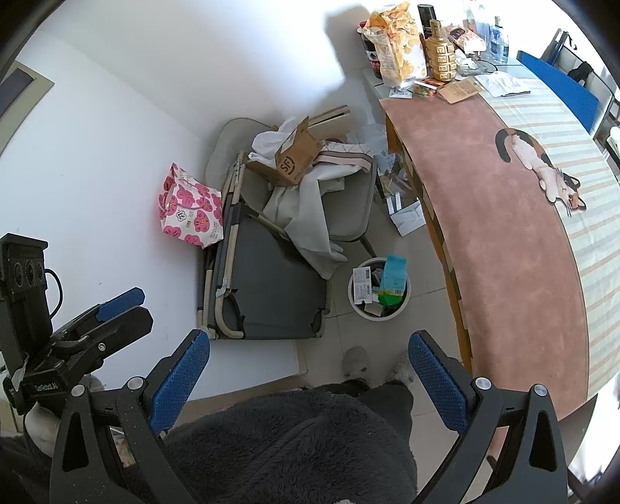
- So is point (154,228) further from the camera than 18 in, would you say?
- Yep
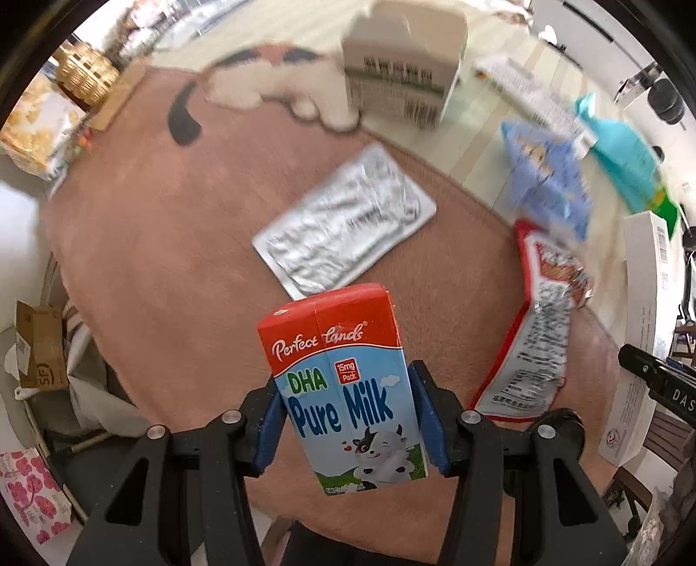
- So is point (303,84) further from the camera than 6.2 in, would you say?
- Yep
